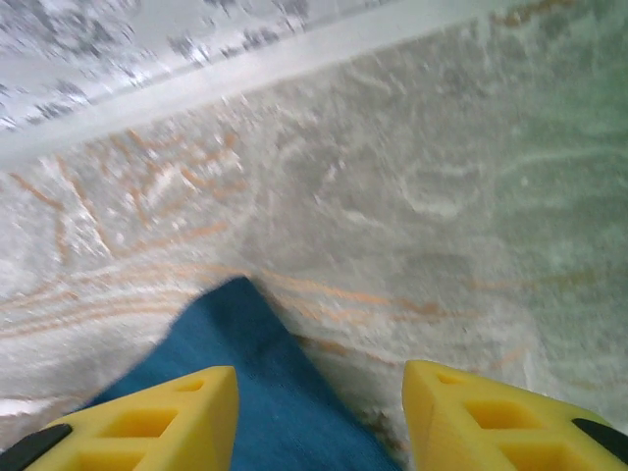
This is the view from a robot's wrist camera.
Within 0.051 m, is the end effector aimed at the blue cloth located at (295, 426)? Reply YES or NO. YES
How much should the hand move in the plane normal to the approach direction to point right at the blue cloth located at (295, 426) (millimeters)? The gripper should go 7 mm to the left and 38 mm down.
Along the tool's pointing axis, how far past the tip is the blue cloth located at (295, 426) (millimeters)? Something like 17 mm.
